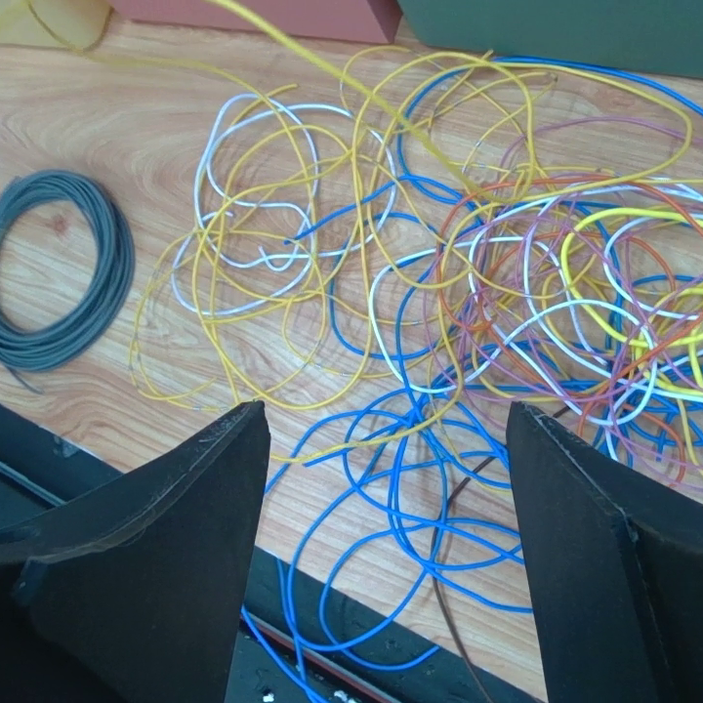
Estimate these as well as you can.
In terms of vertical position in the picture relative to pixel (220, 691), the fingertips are further up.
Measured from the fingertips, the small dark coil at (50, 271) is 320mm away.
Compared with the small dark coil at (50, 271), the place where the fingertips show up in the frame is lower.
